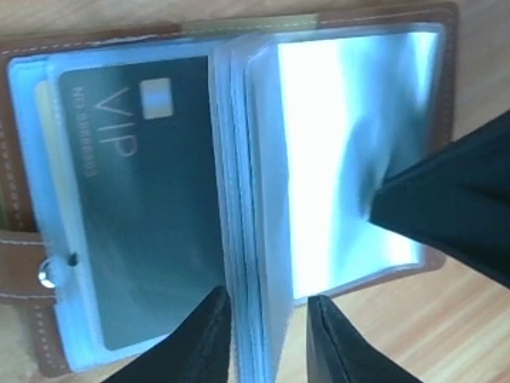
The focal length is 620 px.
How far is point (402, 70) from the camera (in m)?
0.210
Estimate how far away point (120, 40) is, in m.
0.171
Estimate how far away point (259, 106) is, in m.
0.186
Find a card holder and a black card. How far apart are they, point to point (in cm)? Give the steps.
Card holder: pixel (201, 141), depth ~ 18.3 cm
Black card: pixel (138, 106), depth ~ 17.3 cm
Difference across the image ~ 1.8 cm
Depth difference = 18.3 - 17.3 = 1.0 cm
Distance = sqrt(difference across the image**2 + depth difference**2) = sqrt(1.8**2 + 1.0**2) = 2.1 cm
